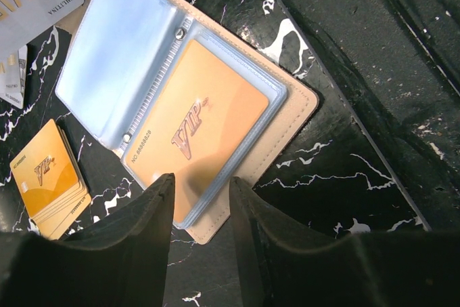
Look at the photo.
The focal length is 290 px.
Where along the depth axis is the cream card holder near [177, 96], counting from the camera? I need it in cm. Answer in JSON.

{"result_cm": 15.6}

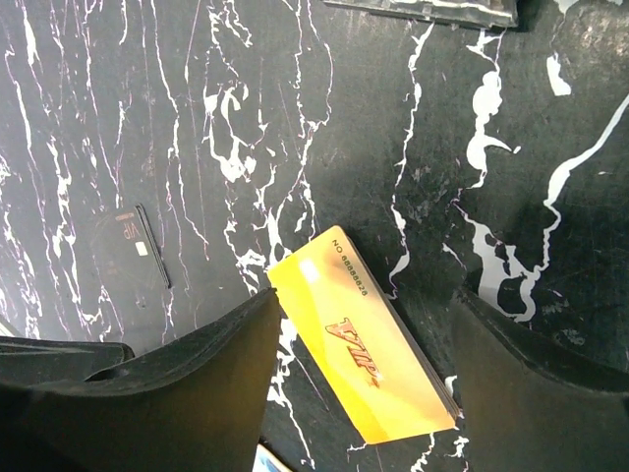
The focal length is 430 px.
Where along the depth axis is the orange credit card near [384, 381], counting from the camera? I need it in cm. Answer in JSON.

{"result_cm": 17.7}

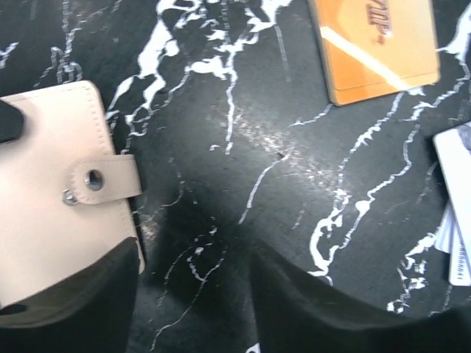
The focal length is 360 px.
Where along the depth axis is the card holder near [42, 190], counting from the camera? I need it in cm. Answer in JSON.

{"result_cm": 17.0}

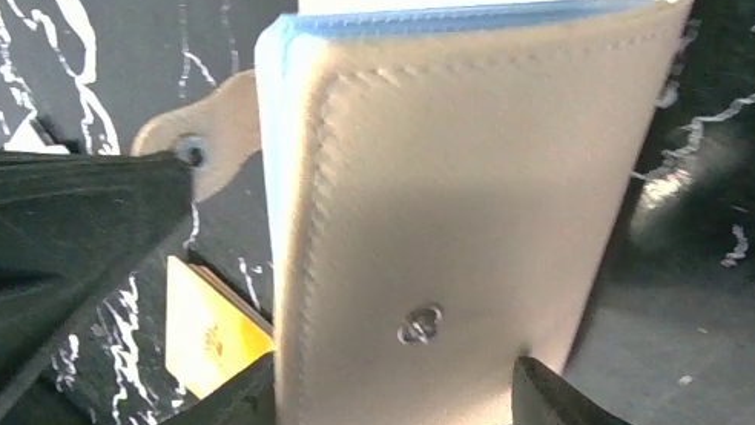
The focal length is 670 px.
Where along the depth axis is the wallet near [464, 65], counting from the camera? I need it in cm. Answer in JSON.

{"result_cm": 9.1}

